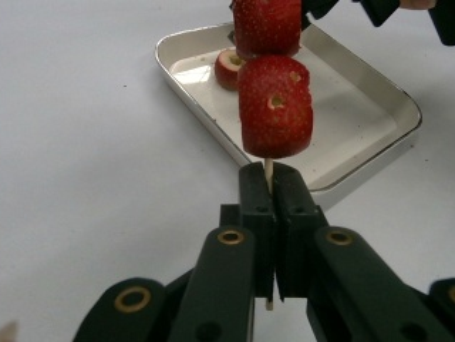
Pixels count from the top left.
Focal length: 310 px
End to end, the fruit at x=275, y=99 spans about 0.028 m.
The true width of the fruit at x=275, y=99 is 0.020 m.
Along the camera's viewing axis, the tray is 0.230 m out.
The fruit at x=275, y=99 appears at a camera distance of 0.082 m.
